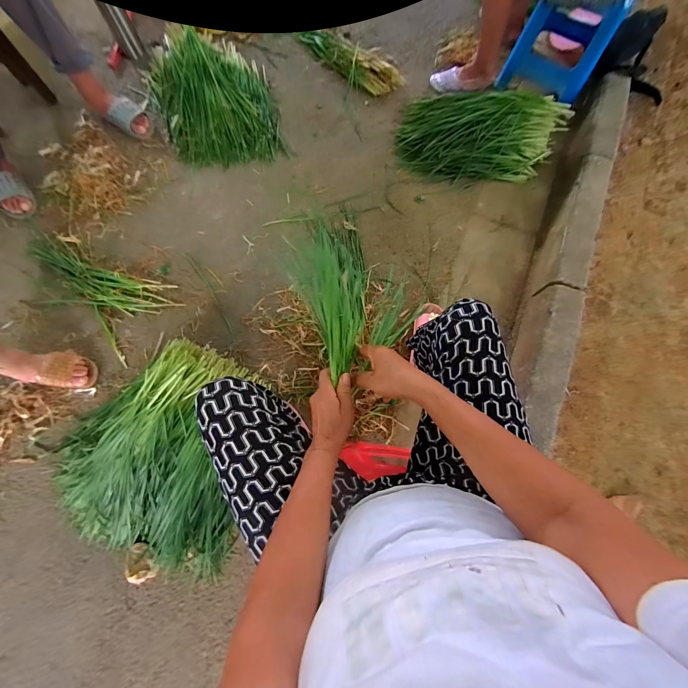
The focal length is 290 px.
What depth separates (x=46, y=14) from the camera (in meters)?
0.819

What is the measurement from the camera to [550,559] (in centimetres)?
23.1

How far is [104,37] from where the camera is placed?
126.4cm

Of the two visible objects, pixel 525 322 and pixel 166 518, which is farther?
pixel 525 322

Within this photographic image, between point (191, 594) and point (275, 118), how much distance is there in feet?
4.906

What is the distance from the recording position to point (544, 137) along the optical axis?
40.03 inches

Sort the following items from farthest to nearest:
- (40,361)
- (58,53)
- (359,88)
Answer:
(359,88), (58,53), (40,361)

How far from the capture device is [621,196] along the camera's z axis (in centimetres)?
107.0

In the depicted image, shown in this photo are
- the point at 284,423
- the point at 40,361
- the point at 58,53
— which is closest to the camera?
the point at 284,423

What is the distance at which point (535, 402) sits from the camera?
2.415ft

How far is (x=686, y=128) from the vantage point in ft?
3.890

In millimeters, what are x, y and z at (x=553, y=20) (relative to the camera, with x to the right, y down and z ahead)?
(957, -1478, 1347)

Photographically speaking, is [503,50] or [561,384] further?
[503,50]

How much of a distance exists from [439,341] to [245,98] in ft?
3.833

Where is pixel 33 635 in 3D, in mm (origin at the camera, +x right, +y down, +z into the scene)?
(-714, 669, 677)

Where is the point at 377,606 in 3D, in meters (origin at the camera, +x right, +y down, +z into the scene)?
(0.025, 0.193, 0.216)

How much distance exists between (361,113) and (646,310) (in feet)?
3.952

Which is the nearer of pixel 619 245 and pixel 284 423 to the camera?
pixel 284 423

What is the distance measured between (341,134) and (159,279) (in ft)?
2.775

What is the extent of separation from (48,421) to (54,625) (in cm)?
47.2

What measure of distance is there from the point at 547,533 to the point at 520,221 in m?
1.046

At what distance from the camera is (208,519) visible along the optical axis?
2.338ft

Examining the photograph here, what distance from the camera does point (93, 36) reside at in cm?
124.8
